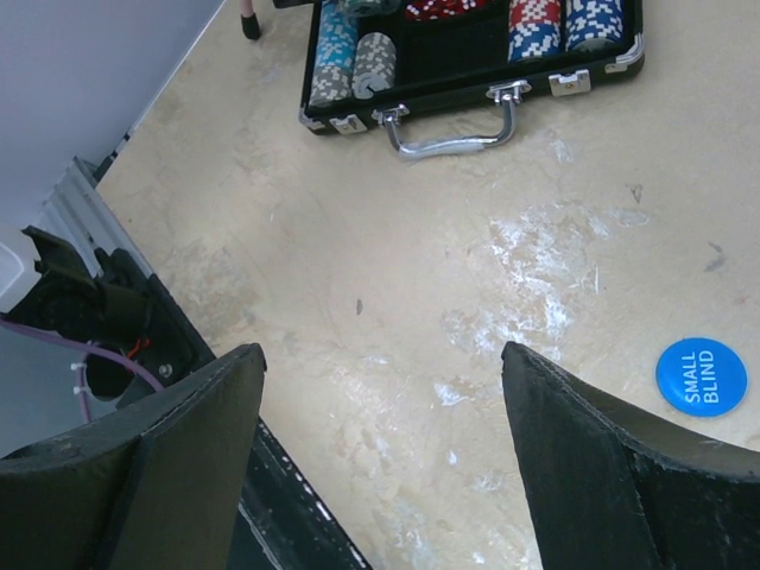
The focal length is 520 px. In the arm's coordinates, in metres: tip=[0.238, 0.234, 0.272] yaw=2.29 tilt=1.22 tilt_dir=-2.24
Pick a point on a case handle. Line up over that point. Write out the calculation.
Case handle: pixel (505, 94)
Spot straight below the gripper: (545, 442)
Gap right in the image ≈ 0.008 m, after correcting for the viewing angle (in raw pixels, the point is left of the landing spot)
Gap up in the image ≈ 0.259 m
Image right, in the arm's axes = (cos(yaw), sin(yaw)) = (cos(2.29), sin(2.29)) = (-0.659, 0.752)
Image up, in the arm's axes = (-sin(yaw), cos(yaw)) = (-0.752, -0.659)
Move = gap right × image right + gap up × image up = 0.008 × (-0.659, 0.752) + 0.259 × (-0.752, -0.659) = (-0.200, -0.165) m
Goal = tip + move = (0.238, 0.234) + (-0.200, -0.165) = (0.038, 0.069) m
Distance to move = √((-0.200)² + (-0.165)²) = 0.259 m
Lined up before the move (within 0.02 m)? 0.259 ≥ 0.02, so no
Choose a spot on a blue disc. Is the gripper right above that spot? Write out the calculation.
Blue disc: pixel (701, 368)
Spot straight below the gripper: (545, 442)
Gap right in the image ≈ 0.103 m
Gap up in the image ≈ 0.040 m
Image right, in the arm's axes = (cos(yaw), sin(yaw)) = (cos(2.29), sin(2.29)) = (-0.659, 0.752)
Image up, in the arm's axes = (-sin(yaw), cos(yaw)) = (-0.752, -0.659)
Move = gap right × image right + gap up × image up = 0.103 × (-0.659, 0.752) + 0.040 × (-0.752, -0.659) = (-0.098, 0.051) m
Goal = tip + move = (0.238, 0.234) + (-0.098, 0.051) = (0.140, 0.285) m
Distance to move = √((-0.098)² + 0.051²) = 0.110 m
Lined up (within 0.02 m)? 0.110 ≥ 0.02, so no
